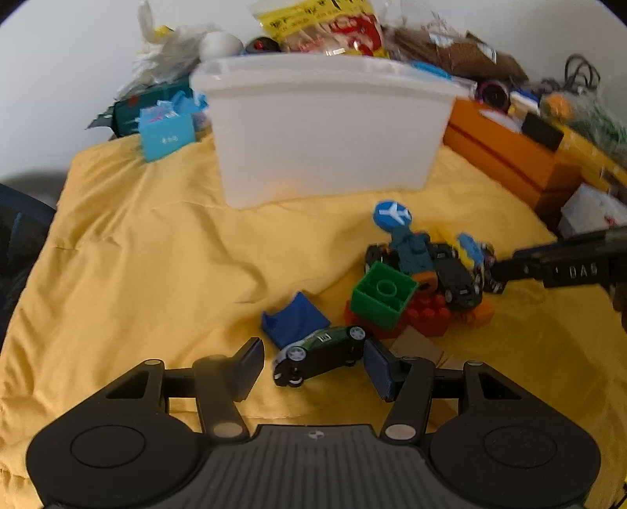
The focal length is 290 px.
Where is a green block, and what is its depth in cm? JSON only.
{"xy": [382, 300], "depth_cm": 16.6}
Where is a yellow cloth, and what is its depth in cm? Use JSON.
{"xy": [137, 274], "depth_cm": 21.0}
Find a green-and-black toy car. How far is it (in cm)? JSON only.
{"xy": [319, 354], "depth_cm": 15.8}
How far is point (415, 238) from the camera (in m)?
0.215
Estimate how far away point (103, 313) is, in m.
0.183
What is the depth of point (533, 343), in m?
0.186
